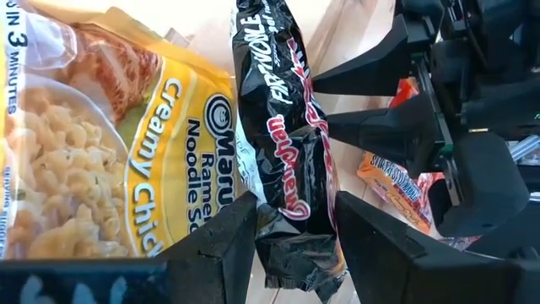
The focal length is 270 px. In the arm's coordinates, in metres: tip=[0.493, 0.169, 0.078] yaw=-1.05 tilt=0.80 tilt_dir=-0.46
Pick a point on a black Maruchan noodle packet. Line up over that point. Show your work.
Black Maruchan noodle packet: at (283, 136)
Going straight down, the gripper lands at: (297, 202)
Error right in the picture ≈ -0.013 m
Error up in the picture ≈ 0.025 m
Picture right, in the arm's axes = (cos(yaw), sin(yaw)) = (cos(-1.05), sin(-1.05)) = (0.498, -0.867)
Picture up, in the arm's axes = (-sin(yaw), cos(yaw)) = (0.867, 0.498)
Move = error right · picture right + error up · picture up = -0.013 · (0.498, -0.867) + 0.025 · (0.867, 0.498) = (0.015, 0.024) m
Target = tip + move = (0.493, 0.169) + (0.015, 0.024) = (0.508, 0.193) m
Length of the move = √(0.015² + 0.024²) = 0.028 m
Lined up before the move (within 0.02 m)? 0.028 ≥ 0.02, so no
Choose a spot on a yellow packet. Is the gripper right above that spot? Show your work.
Yellow packet: at (102, 152)
Going straight down, the gripper lands at: (297, 202)
Error right in the picture ≈ -0.064 m
Error up in the picture ≈ 0.018 m
Picture right, in the arm's axes = (cos(yaw), sin(yaw)) = (cos(-1.05), sin(-1.05)) = (0.498, -0.867)
Picture up, in the arm's axes = (-sin(yaw), cos(yaw)) = (0.867, 0.498)
Move = error right · picture right + error up · picture up = -0.064 · (0.498, -0.867) + 0.018 · (0.867, 0.498) = (-0.016, 0.064) m
Target = tip + move = (0.493, 0.169) + (-0.016, 0.064) = (0.477, 0.233) m
Length of the move = √((-0.016)² + 0.064²) = 0.066 m
Lined up (within 0.02 m)? 0.066 ≥ 0.02, so no
